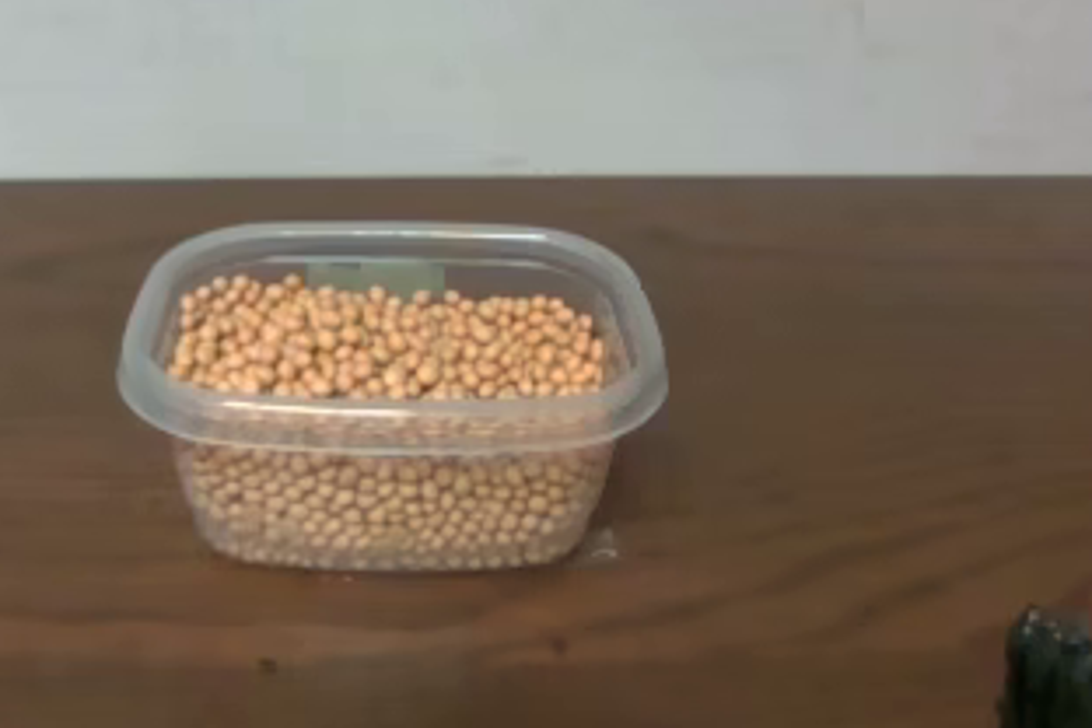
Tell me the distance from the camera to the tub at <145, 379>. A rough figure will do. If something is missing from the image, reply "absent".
32cm
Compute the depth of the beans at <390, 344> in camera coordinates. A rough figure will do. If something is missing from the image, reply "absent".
38cm
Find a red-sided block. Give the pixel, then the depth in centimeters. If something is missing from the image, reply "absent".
absent
